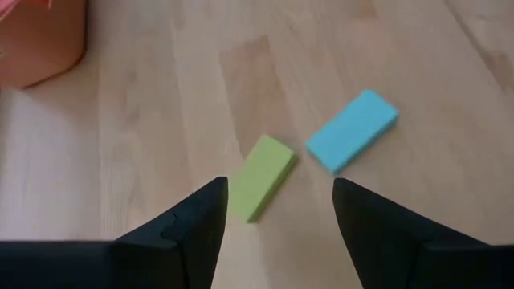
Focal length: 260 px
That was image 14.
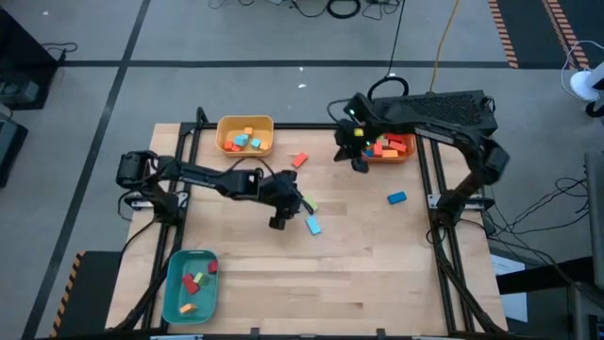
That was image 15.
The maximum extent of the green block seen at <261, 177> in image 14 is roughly 6.4 cm.
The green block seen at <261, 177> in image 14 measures 3.1 cm across.
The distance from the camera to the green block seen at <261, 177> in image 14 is 18.7 cm.
